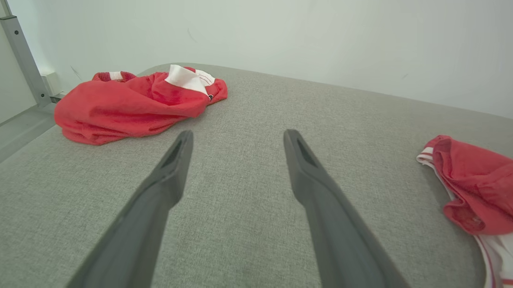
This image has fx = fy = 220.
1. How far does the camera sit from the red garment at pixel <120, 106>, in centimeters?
24.3
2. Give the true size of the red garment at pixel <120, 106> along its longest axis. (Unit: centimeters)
22.9
